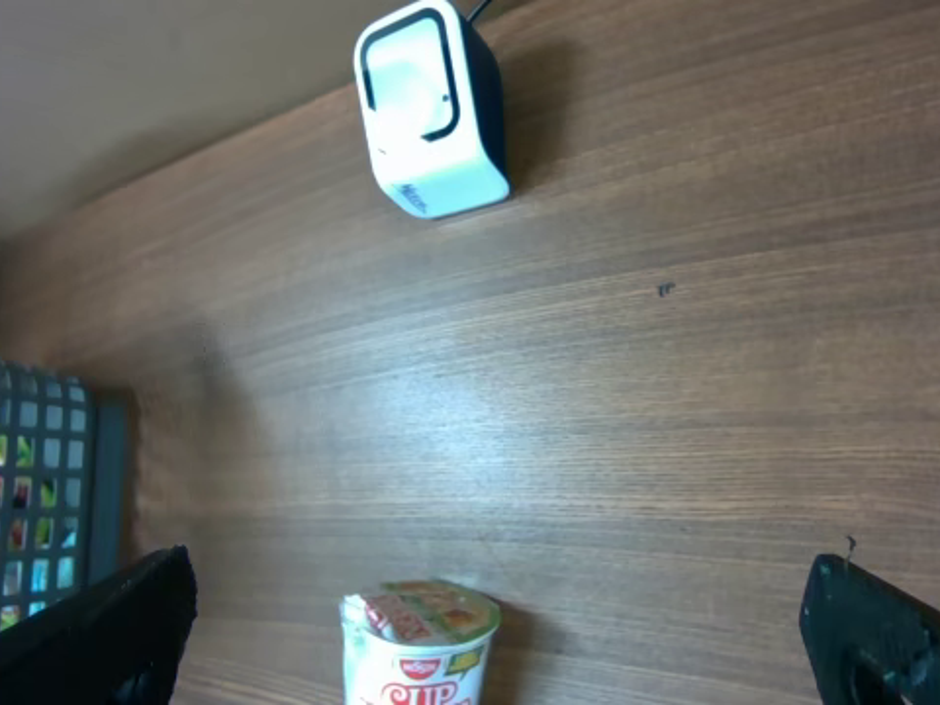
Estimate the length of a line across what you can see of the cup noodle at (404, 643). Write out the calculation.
Real size ≈ 8.1 cm
Edges: (345, 643), (488, 643)
Size in the image = 488 - 345 = 143 px
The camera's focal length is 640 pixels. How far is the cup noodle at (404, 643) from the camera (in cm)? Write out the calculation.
Distance = focal length × real size / size in the image = 640 × 8.1 / 143 = 36.3 cm
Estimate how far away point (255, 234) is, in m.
0.60
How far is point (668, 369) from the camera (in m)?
0.38
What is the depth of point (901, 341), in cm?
32.2
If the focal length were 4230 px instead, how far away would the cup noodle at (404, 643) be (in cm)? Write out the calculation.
Distance = focal length × real size / size in the image = 4230 × 8.1 / 143 = 239.6 cm
